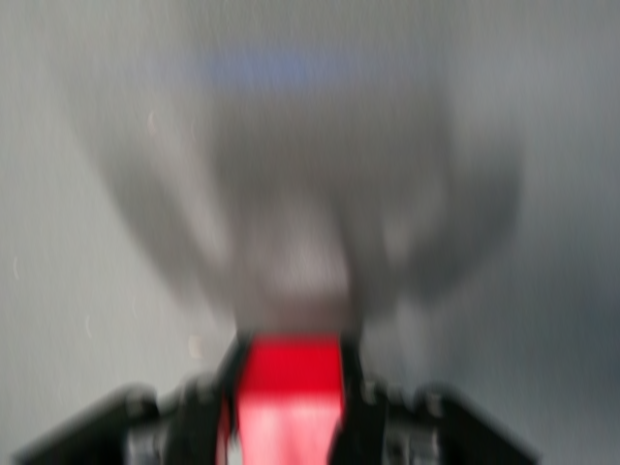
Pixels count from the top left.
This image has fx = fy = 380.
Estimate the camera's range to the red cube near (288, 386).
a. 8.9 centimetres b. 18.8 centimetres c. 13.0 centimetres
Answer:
c.
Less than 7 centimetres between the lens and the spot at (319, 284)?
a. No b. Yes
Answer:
a.
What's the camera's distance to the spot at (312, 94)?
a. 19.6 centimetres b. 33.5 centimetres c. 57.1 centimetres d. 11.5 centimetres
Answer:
d.
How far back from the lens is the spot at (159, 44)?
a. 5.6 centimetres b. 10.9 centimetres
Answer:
b.
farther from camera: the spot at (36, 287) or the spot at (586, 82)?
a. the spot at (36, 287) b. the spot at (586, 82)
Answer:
a.
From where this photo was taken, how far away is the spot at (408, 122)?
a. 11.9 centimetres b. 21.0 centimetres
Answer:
a.
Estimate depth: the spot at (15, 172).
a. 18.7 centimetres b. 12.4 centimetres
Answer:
b.
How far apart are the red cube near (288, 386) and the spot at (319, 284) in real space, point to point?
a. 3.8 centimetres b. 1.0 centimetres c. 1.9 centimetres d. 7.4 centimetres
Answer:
a.
